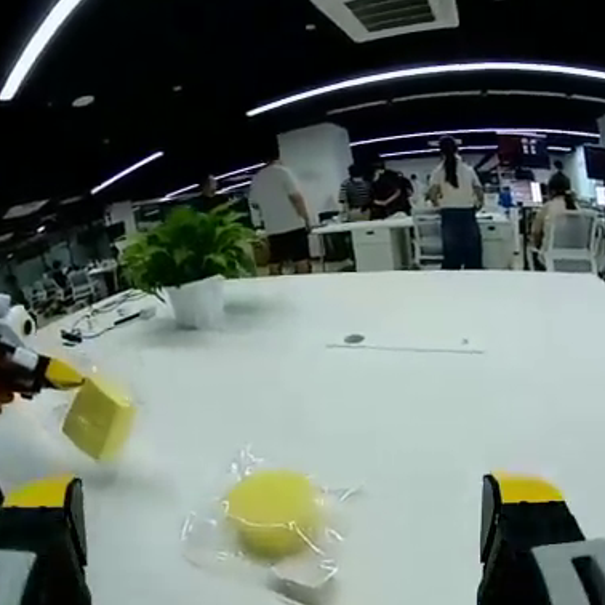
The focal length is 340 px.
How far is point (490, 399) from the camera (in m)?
0.368
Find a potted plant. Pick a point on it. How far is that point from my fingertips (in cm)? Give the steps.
Where the fingertips would meet: pixel (311, 470), depth ≈ 12.8 cm
Potted plant: pixel (189, 252), depth ≈ 78.7 cm
Forward = object depth − fingertip depth = 78.7 − 12.8 = 65.9 cm
Right of the fingertips ≈ -23.9 cm
Down from the fingertips ≈ -25.4 cm
Total distance = √(forward² + right² + down²) = √(65.9² + (-23.9)² + (-25.4)²) = 74.6 cm
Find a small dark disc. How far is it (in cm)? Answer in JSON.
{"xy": [356, 340], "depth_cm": 62.9}
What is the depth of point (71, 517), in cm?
7.6
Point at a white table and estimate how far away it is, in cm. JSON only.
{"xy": [538, 388], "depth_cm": 35.7}
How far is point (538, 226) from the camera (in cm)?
194.7
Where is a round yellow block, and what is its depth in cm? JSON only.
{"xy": [272, 514], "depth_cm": 24.1}
